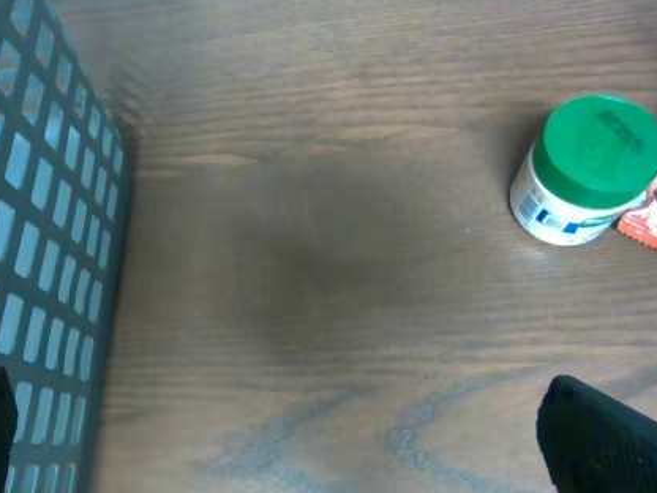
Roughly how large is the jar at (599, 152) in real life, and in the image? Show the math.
Physical size ≈ 9.9 cm
Opposite edges: (548, 242), (629, 101)
Apparent size = sqrt((629 - 548)^2 + (242 - 101)^2) = 163 px
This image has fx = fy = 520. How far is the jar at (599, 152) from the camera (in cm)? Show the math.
Distance from the camera = focal length * physical size / apparent size = 520 * 9.9 / 163 = 31.6 cm
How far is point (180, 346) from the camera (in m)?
0.36
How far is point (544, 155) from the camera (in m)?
0.30
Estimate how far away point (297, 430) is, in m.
0.33
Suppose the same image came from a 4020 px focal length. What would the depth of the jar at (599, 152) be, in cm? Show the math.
Distance from the camera = focal length * physical size / apparent size = 4020 * 9.9 / 163 = 244.2 cm
